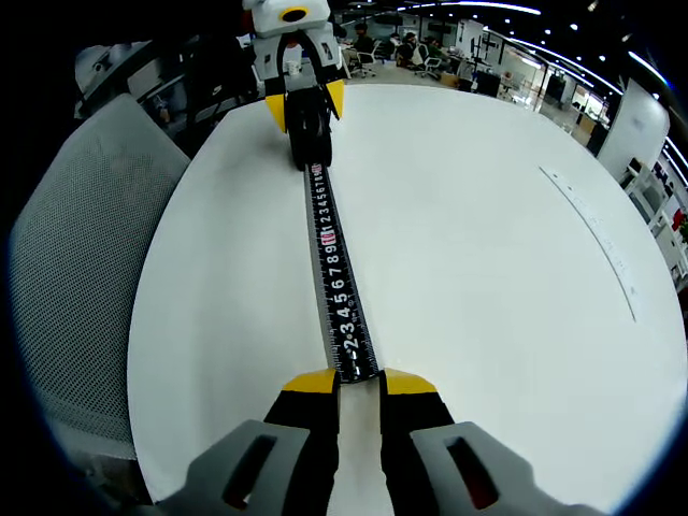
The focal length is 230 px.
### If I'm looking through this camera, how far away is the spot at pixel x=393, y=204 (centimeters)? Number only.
21

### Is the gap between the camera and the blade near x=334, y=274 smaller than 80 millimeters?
no

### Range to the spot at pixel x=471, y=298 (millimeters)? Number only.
154

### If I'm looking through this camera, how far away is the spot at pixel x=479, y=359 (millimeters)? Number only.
129

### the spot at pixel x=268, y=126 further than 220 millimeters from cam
yes

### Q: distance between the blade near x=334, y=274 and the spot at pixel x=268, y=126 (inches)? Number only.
13

